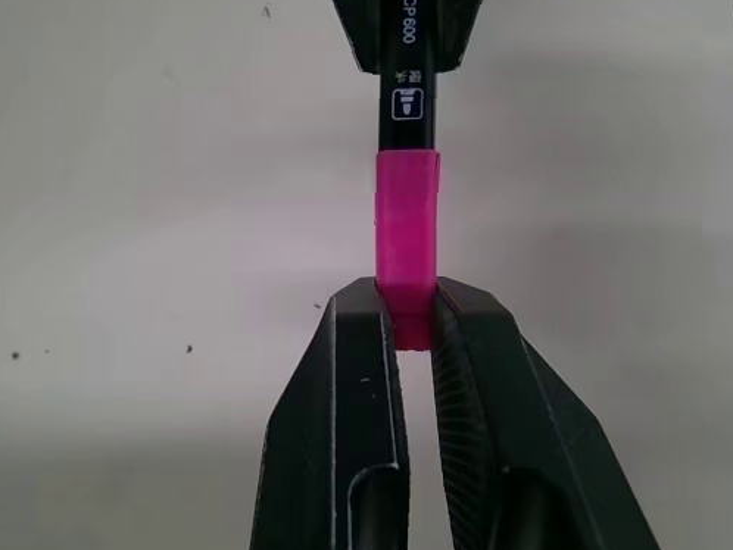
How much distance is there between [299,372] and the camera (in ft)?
0.238

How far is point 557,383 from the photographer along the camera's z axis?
0.071m

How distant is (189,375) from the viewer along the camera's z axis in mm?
163

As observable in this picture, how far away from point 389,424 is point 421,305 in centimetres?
3.4

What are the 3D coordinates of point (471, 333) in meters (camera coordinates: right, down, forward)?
(0.013, 0.007, 0.075)

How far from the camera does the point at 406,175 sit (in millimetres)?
93

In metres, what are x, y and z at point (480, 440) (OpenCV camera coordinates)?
(0.012, 0.018, 0.065)

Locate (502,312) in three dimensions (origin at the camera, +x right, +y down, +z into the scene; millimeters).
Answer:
(18, 5, 81)

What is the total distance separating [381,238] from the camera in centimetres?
9.4

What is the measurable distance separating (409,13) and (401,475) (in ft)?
0.226

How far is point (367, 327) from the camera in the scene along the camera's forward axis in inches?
3.06

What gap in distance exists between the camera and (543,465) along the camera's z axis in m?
0.061

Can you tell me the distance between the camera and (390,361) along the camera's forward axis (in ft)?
0.235

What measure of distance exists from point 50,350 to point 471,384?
140mm

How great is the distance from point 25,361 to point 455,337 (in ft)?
0.457

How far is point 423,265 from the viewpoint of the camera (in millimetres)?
94
